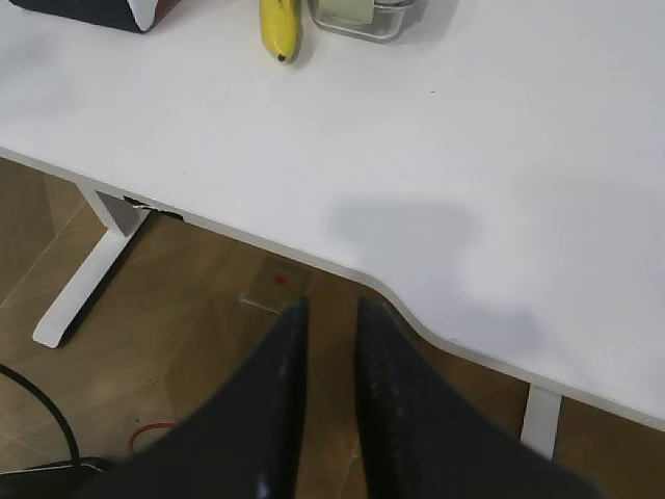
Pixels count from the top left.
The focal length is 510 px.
How far would my fingertips travel in a straight line to get to the yellow banana in mm? Reply in plain English. I'd put it at 361 millimetres.
